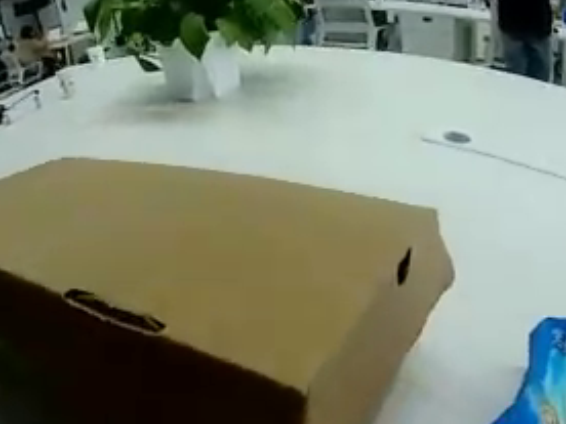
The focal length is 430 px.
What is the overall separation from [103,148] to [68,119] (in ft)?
1.016

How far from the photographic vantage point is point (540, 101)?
733 mm

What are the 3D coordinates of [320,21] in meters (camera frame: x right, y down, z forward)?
(0.331, -1.588, 3.314)

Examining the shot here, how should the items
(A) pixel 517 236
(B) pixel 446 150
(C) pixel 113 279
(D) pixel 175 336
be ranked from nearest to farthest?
(D) pixel 175 336 < (C) pixel 113 279 < (A) pixel 517 236 < (B) pixel 446 150

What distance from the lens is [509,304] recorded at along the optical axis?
275 millimetres

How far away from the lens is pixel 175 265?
0.130 metres

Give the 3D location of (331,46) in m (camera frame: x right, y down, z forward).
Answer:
(0.408, -1.385, 3.372)

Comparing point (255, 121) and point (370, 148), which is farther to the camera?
point (255, 121)

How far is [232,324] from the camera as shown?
0.102 metres

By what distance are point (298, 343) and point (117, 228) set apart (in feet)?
0.318

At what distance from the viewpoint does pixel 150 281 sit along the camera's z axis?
12.0 centimetres

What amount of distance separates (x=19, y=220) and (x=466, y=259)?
12.17 inches

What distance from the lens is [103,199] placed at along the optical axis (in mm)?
198

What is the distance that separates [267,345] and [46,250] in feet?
0.324

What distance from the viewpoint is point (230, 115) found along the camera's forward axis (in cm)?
68.0

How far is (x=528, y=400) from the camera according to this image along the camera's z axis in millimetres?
159

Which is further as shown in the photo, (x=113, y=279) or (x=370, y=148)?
(x=370, y=148)

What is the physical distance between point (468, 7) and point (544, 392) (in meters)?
5.341

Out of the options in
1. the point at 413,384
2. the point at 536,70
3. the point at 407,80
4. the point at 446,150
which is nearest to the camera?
the point at 413,384

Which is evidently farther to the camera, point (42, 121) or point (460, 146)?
point (42, 121)

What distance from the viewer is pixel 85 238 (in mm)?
152

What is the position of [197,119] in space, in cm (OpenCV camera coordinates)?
(-13.2, -15.2, 67.8)

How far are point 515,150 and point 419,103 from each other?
0.207m
